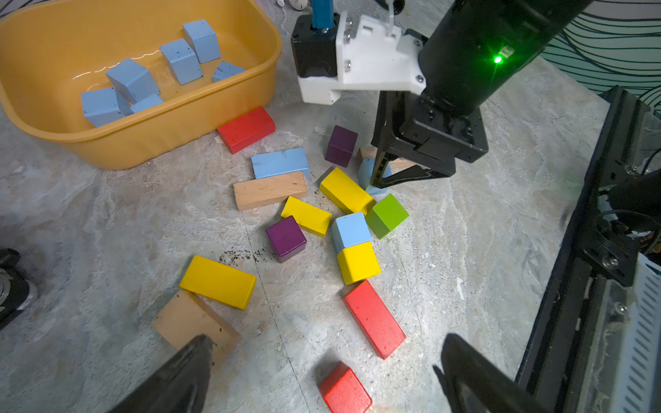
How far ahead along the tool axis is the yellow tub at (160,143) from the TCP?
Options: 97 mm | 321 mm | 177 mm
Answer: 177 mm
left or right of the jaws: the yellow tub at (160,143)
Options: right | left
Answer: left
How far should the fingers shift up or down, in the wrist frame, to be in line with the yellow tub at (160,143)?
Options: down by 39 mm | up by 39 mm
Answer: up by 39 mm
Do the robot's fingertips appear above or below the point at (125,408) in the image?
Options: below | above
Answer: above
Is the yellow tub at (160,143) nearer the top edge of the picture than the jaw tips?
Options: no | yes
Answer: yes
